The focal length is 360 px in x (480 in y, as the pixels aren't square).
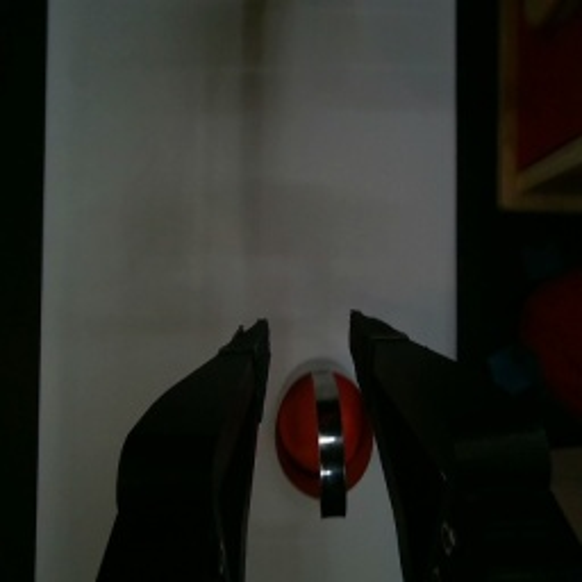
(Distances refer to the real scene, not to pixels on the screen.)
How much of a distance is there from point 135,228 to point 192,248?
1.57 inches

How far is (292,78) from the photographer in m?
0.251

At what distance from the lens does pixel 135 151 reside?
0.794 ft

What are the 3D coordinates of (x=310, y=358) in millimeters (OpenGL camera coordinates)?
(14, -33, -234)

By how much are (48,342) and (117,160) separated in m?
0.102

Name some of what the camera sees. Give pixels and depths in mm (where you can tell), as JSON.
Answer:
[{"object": "cut dough disc", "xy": [303, 437]}, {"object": "white cutting board", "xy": [228, 205], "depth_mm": 238}]

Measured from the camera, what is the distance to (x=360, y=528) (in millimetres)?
236

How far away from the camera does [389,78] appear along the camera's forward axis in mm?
253

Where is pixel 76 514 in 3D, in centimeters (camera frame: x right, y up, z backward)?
(-13.6, -10.7, -22.4)

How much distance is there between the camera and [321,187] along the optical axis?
244mm

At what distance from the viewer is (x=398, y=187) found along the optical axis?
0.801ft

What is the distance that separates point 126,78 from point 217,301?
0.452 ft

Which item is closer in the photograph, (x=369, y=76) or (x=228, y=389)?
(x=228, y=389)

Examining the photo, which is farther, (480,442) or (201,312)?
(201,312)

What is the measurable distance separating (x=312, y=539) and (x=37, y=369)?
0.670 ft

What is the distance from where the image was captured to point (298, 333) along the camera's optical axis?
0.235 m

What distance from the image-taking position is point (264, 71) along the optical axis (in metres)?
0.250
